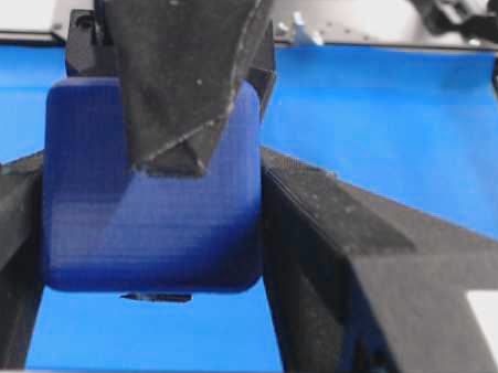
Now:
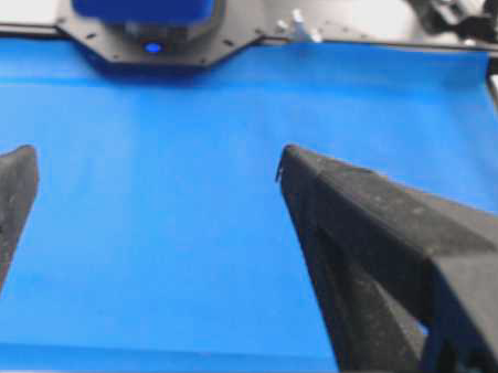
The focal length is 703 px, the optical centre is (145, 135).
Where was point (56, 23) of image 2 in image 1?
[53, 30]
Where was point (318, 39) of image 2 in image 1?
[319, 41]
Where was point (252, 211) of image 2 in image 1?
hidden
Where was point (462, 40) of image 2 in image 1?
[466, 40]
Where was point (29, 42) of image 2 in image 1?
[24, 49]
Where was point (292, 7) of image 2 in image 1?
[292, 9]
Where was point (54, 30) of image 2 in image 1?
[50, 37]
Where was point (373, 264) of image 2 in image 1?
on the gripper
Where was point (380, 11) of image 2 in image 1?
[382, 11]
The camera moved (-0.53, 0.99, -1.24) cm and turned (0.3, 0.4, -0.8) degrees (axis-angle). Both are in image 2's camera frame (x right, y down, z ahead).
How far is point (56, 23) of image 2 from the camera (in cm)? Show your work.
In image 1: (53, 30)
Lens distortion: small
Corrected for the turn = (53, 30) rotated by (-0.3, -0.4, 0.8) degrees = (50, 32)
Disparity in y = 32 - 23 = 9 px, too small to triangulate
Estimated depth ~ 67.1 cm
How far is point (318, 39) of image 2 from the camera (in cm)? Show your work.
In image 1: (319, 41)
Lens distortion: small
Corrected for the turn = (319, 41) rotated by (-0.3, -0.4, 0.8) degrees = (315, 47)
Disparity in y = 47 - 39 = 8 px, too small to triangulate
Estimated depth ~ 67.3 cm
